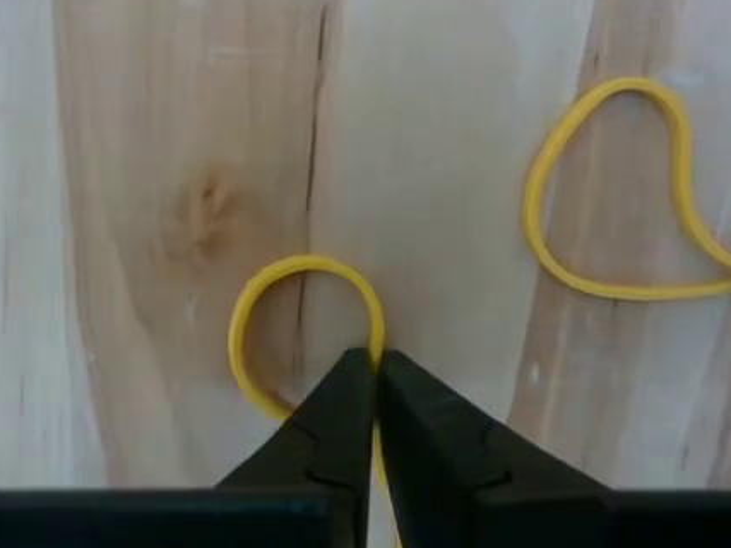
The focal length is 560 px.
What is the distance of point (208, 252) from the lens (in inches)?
3.42

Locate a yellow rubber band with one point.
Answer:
[305,314]

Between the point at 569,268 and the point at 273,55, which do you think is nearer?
the point at 273,55

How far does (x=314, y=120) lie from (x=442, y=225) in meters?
0.028

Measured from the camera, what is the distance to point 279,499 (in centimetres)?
3.4

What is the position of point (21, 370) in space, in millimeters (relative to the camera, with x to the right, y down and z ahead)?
(-56, 16, 86)

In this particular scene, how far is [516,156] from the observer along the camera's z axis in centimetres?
9.4

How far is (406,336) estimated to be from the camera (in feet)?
0.329

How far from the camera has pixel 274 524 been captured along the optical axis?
0.112ft

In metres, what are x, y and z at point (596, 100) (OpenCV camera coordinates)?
(0.037, -0.028, 0.093)

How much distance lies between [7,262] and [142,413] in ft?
0.108

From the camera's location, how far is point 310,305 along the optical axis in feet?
0.308

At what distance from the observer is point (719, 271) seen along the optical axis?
111mm

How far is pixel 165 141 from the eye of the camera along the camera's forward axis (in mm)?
80

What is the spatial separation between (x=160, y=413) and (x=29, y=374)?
22mm

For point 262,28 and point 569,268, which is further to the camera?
point 569,268

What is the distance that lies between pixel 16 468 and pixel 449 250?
8.4cm
